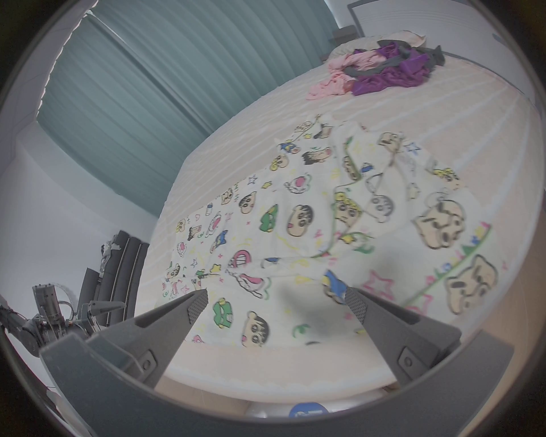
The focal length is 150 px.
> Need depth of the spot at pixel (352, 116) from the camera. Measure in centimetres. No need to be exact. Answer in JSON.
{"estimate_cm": 27}
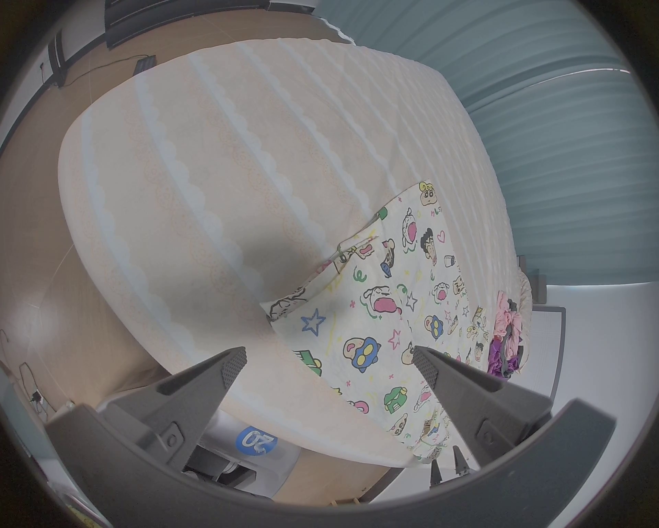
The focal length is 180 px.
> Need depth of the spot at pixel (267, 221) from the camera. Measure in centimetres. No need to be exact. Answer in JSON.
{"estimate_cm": 16}
